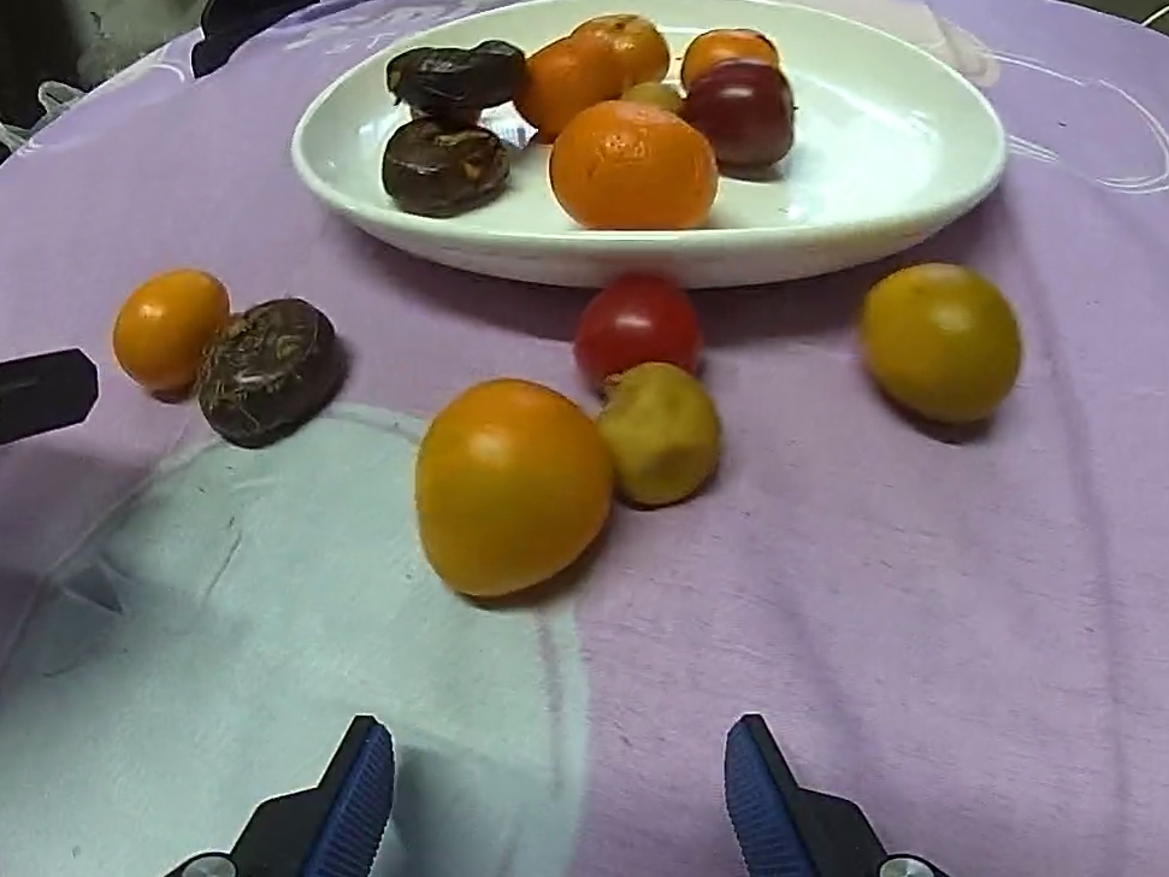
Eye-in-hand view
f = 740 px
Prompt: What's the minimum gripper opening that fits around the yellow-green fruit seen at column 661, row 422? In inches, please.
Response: 0.9 in

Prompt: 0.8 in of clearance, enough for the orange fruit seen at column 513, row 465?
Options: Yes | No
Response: No

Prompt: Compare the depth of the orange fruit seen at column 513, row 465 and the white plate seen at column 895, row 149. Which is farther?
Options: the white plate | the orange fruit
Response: the white plate

